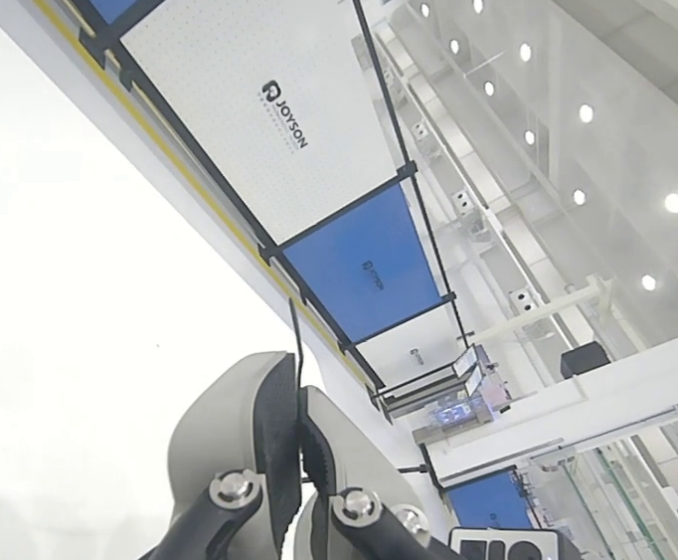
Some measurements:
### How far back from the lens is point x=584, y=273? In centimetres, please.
530.6 cm

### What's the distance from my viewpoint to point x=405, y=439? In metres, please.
4.066 m

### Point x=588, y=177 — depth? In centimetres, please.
525.6 cm

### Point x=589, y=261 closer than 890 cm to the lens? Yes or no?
Yes

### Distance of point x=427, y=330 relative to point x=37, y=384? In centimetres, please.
356.7 cm

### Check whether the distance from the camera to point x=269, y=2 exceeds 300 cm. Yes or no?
No

